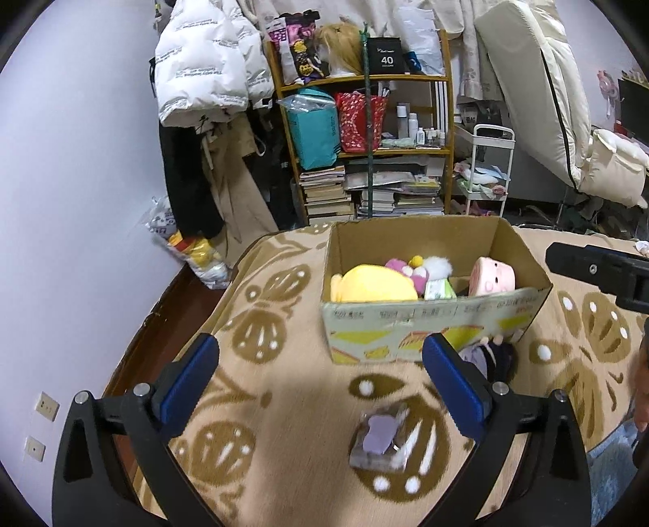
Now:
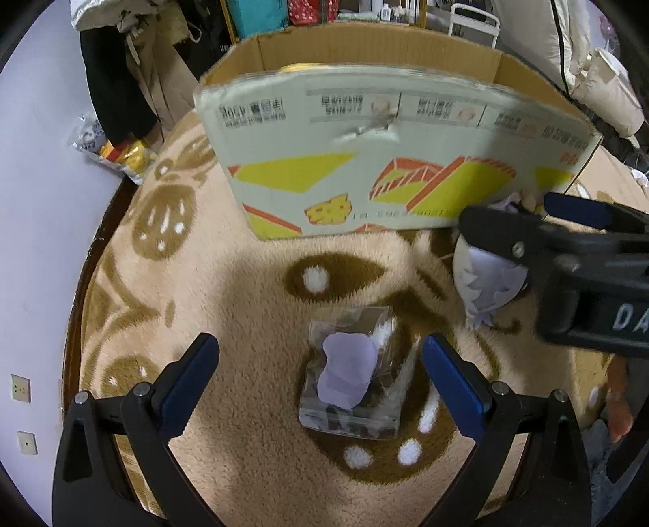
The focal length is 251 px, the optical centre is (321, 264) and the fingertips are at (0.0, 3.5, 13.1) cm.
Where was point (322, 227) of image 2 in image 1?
[372, 359]
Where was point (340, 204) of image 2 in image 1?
[383, 350]
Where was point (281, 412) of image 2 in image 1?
[339, 458]
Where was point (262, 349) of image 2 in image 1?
[332, 423]
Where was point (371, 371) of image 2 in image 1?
[393, 436]
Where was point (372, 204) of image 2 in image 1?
[400, 350]
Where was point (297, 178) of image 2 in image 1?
[363, 339]
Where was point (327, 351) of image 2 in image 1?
[370, 425]
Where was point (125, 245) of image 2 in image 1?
[226, 346]
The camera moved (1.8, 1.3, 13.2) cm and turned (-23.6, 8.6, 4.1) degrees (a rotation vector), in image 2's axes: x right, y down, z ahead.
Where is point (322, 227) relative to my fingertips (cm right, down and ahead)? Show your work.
Match in image 1: (372, 359)
Lens distortion: too large to triangulate
Estimated depth ≈ 15.6 cm
Right of the camera = (x − centre x) × depth / focal length = (322 − 321) × 15.6 / 251 = 0.1 cm
Down from the camera = (y − centre y) × depth / focal length = (227 − 264) × 15.6 / 251 = -2.3 cm
Offset = (right, down, depth) − fingertips = (0.1, -2.3, 15.6) − (0.0, 3.5, 13.1) = (0.1, -5.8, 2.5) cm
If I closed now, would that point be between the fingertips? no
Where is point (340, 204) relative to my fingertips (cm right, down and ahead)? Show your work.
Match in image 1: (383, 350)
Lens distortion: too large to triangulate
Estimated depth ≈ 13.7 cm
Right of the camera = (x − centre x) × depth / focal length = (340 − 321) × 13.7 / 251 = 1.0 cm
Down from the camera = (y − centre y) × depth / focal length = (204 − 264) × 13.7 / 251 = -3.3 cm
Offset = (right, down, depth) − fingertips = (1.0, -3.3, 13.7) − (0.0, 3.5, 13.1) = (1.0, -6.8, 0.6) cm
If I closed now, would that point be between the fingertips? no
